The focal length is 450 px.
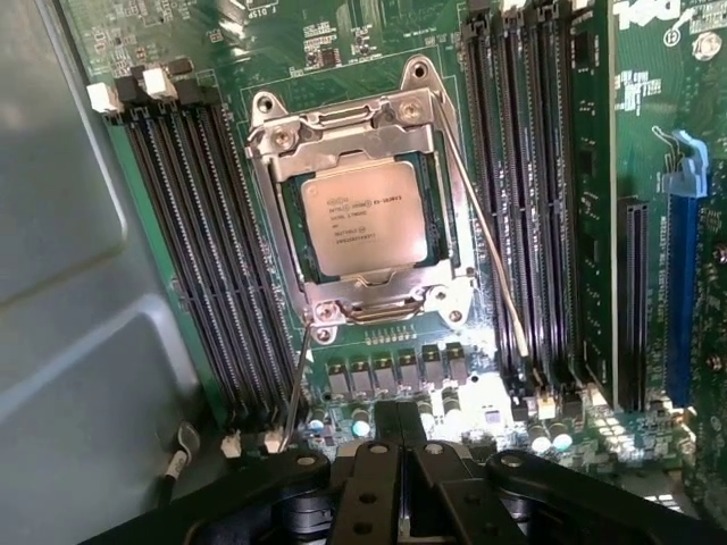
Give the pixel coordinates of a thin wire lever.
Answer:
(297, 386)

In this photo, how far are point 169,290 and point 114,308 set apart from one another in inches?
1.15

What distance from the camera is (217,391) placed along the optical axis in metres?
0.206

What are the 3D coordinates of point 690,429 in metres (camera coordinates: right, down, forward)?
(0.145, 0.068, 0.196)

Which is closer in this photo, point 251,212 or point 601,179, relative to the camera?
point 601,179

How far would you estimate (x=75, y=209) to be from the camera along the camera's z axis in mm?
151

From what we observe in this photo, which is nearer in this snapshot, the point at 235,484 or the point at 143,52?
the point at 235,484

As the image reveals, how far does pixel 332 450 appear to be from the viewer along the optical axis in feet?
0.706

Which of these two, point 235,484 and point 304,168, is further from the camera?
point 304,168

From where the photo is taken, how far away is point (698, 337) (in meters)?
0.166

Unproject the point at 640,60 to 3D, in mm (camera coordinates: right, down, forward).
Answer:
(93, -73, 148)

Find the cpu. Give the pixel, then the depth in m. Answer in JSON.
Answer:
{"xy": [366, 217], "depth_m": 0.166}

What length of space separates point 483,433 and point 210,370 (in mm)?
128

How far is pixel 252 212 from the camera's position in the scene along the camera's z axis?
0.578 ft

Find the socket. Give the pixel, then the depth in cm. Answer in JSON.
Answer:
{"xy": [290, 221], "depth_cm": 17.5}

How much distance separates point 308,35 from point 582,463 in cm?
21.7

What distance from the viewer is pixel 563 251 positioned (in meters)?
0.169

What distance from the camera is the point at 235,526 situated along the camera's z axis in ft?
0.271

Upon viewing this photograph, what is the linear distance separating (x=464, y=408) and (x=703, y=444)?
0.306 ft

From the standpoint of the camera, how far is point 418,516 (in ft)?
0.331
